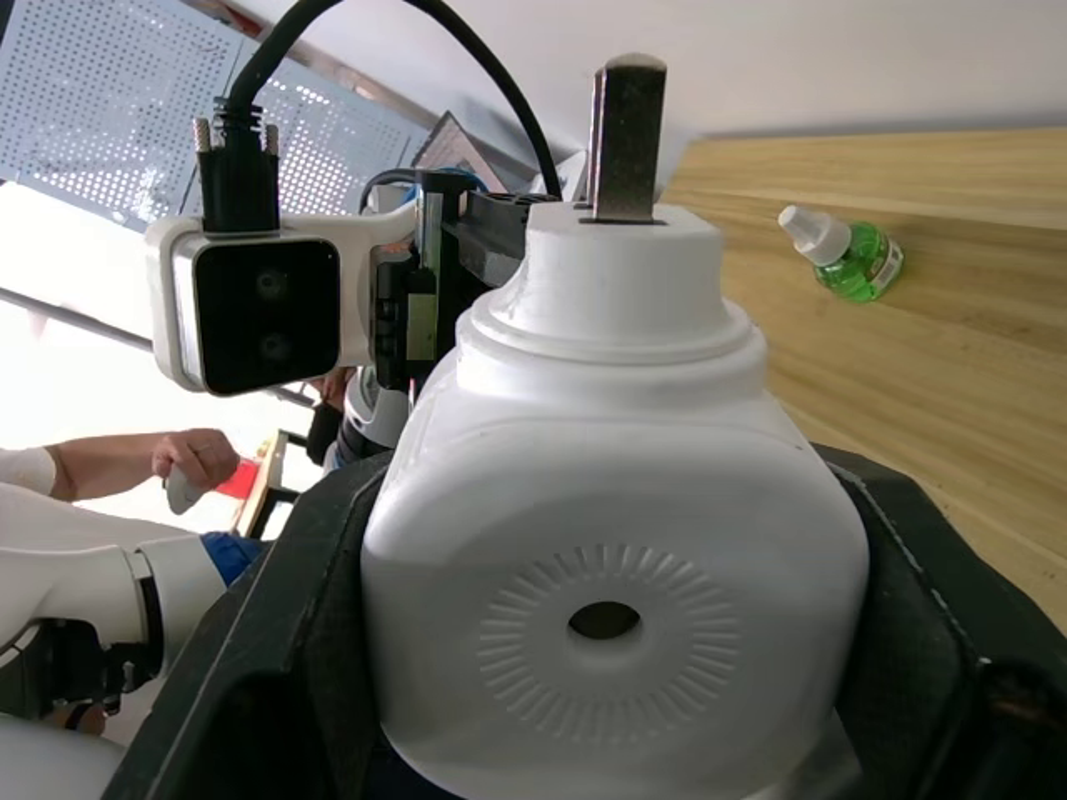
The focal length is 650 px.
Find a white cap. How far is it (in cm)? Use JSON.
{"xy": [821, 237], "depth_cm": 41.9}
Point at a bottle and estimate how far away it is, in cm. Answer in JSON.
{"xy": [857, 259], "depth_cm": 42.9}
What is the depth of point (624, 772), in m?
0.08
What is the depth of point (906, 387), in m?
0.41
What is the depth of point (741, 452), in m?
0.07
